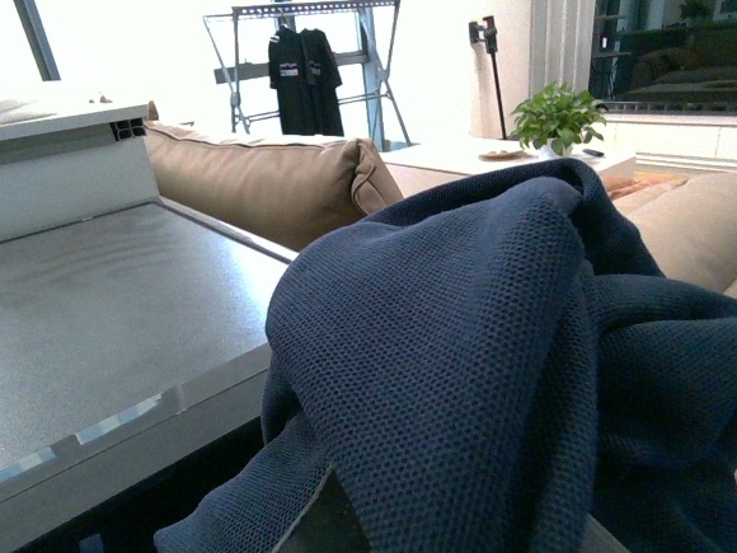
Q1. Is the spot at (569, 140) more than 5 m from where the picture was taken?
A1. no

Q2. What's the length of the vector from the clothes at (494, 351) to the tan sofa at (280, 187) in metres? Round it.
A2. 0.66 m

Q3. Tell me: the clothes at (494, 351) or the tan sofa at (280, 187), which is nearer the camera?
A3. the clothes

Q4. camera to the spot at (351, 235) distance pls
Answer in metres. Round it.
A4. 0.10 m

Q5. Judging by depth only, is the spot at (107, 431) nearer to the viewer than the spot at (684, 417)?
A5. no

Q6. What's the range from the camera to the spot at (137, 332) in metres? Round it.
A6. 0.31 m

Q7. is the camera less than 0.4 m away from the spot at (102, 506)
A7. yes

